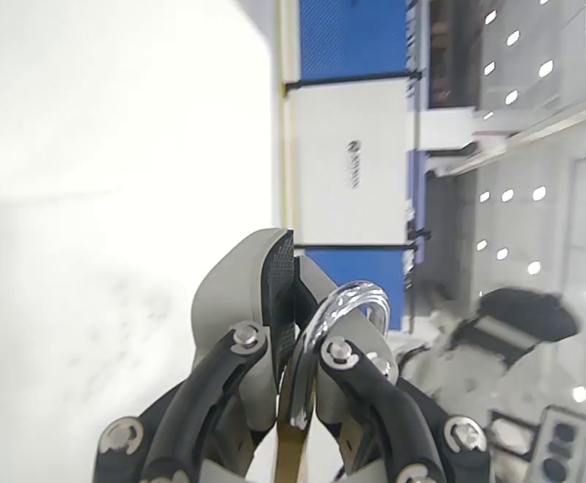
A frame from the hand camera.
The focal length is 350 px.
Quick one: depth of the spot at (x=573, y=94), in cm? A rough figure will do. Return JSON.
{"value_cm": 667}

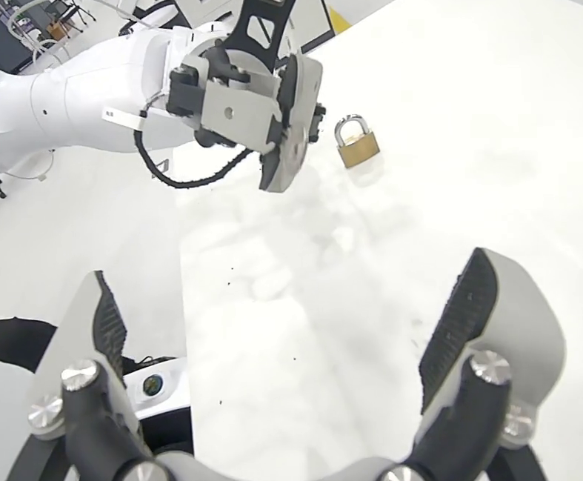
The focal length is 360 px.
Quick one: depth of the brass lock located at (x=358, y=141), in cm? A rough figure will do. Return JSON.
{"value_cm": 41}

